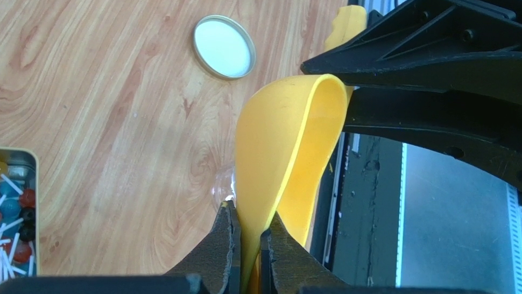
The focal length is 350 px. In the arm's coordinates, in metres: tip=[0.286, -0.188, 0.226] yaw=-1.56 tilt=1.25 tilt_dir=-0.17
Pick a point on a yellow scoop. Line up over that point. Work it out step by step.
Yellow scoop: pixel (285, 149)
Where the gripper would land: (140, 253)
Offset right in the image ≈ -0.007 m (measured in the arm's xy plane; from this camera angle, the point appears right of the landing spot)
Offset up in the image ≈ 0.016 m
Image right, in the arm's axes = (cos(yaw), sin(yaw)) = (cos(-1.56), sin(-1.56)) = (0.011, -1.000)
Image up, in the arm's axes = (-sin(yaw), cos(yaw)) = (1.000, 0.011)
Move = offset right × image right + offset up × image up = -0.007 × (0.011, -1.000) + 0.016 × (1.000, 0.011) = (0.016, 0.007) m
New position = tip + move = (0.286, -0.188) + (0.016, 0.007) = (0.302, -0.181) m
Length of the move = √(0.016² + 0.007²) = 0.017 m
Lined up already (within 0.02 m)? 0.017 < 0.02, so yes
